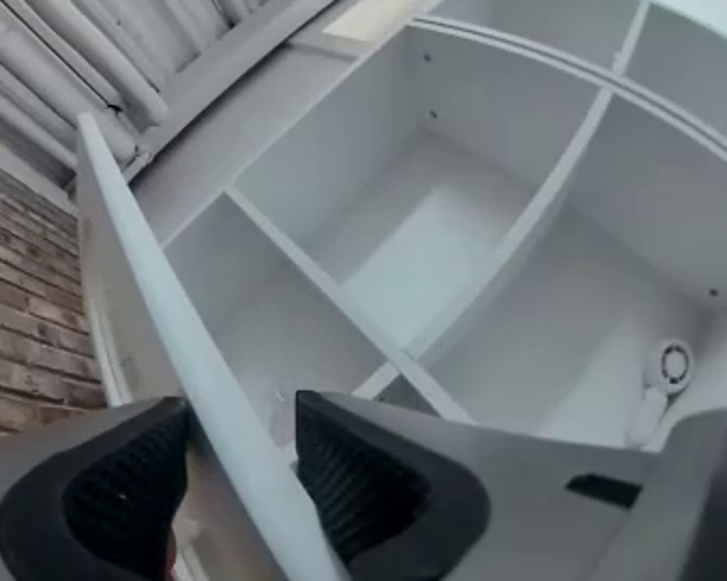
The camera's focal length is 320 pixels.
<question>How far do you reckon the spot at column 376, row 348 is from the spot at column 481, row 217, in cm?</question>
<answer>roughly 38.8 cm</answer>
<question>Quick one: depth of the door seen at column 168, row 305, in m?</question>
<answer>roughly 0.101 m</answer>
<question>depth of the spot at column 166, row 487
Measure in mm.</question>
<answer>roughly 81 mm</answer>
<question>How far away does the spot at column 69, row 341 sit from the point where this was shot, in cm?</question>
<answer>roughly 41.9 cm</answer>
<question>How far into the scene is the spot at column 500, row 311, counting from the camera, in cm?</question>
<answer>roughly 51.8 cm</answer>
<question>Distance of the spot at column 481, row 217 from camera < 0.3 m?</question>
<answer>no</answer>
